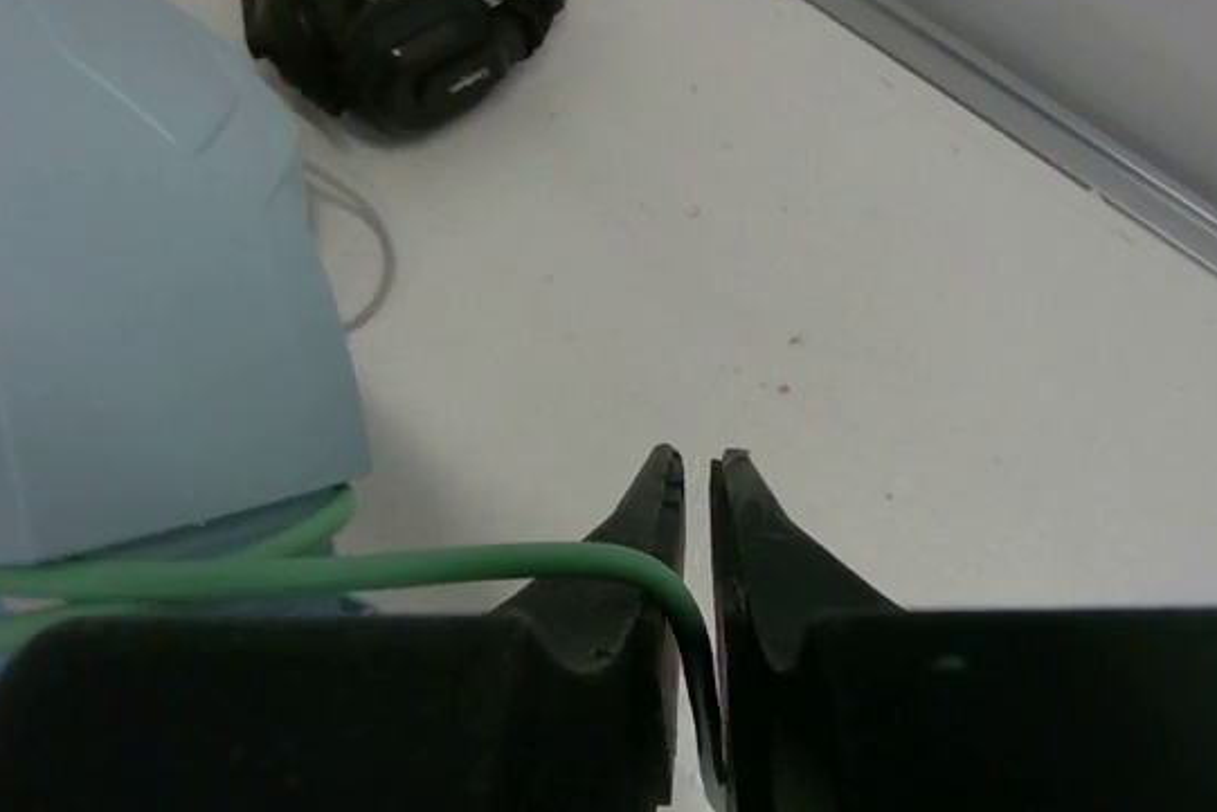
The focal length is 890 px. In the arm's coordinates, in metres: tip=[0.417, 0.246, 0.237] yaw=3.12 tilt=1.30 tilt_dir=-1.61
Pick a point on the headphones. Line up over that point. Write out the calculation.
Headphones: at (433, 48)
Going straight down, the gripper lands at: (664, 652)
Error right in the image: about -0.118 m
Error up in the image: about 0.268 m
Image right, in the arm's axes = (cos(yaw), sin(yaw)) = (cos(3.12), sin(3.12)) = (-1.000, 0.022)
Image up, in the arm's axes = (-sin(yaw), cos(yaw)) = (-0.022, -1.000)
Move = error right * image right + error up * image up = -0.118 * (-1.000, 0.022) + 0.268 * (-0.022, -1.000) = (0.112, -0.271) m
Goal = tip + move = (0.417, 0.246) + (0.112, -0.271) = (0.529, -0.025) m
Length of the move = sqrt(0.112^2 + (-0.271)^2) = 0.293 m
Already lined up (within 0.02 m)? 0.293 >= 0.02, so no
